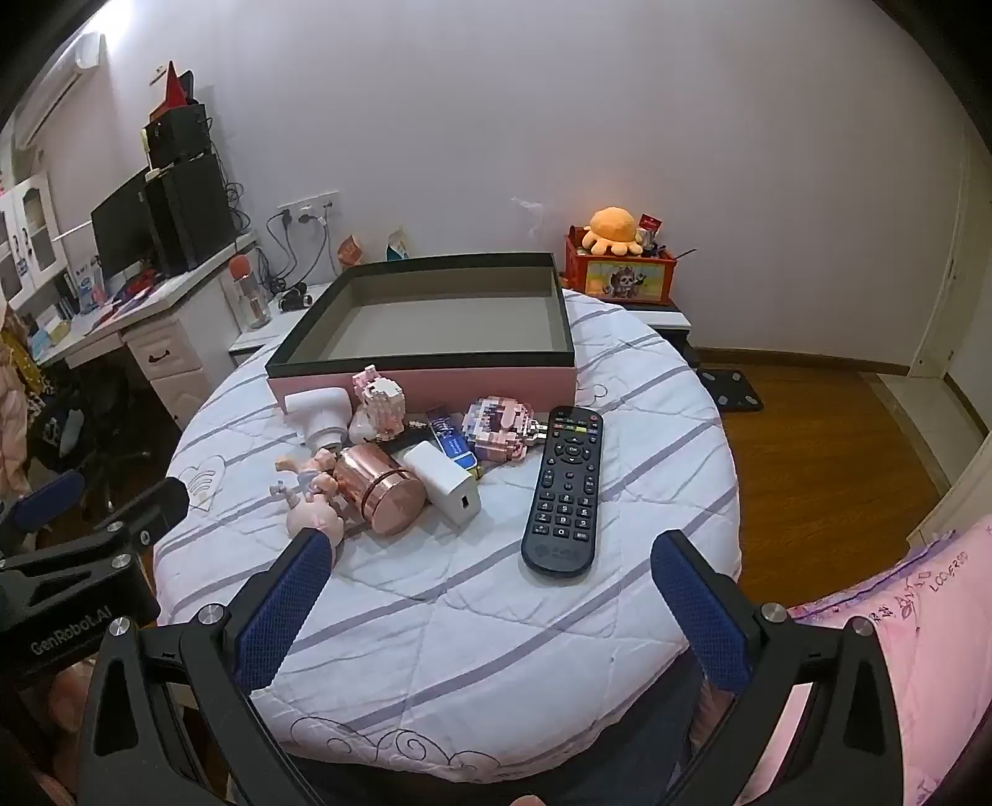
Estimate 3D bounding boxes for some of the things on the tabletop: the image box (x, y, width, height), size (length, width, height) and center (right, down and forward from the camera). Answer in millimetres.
- rose gold metal jar: [333, 443, 93, 93]; [58, 40, 36]; [-80, 60, 246] mm
- white power adapter: [395, 441, 86, 85]; [87, 25, 33]; [-50, 48, 259] mm
- pink figurine: [462, 396, 84, 67]; [54, 53, 23]; [4, 20, 294] mm

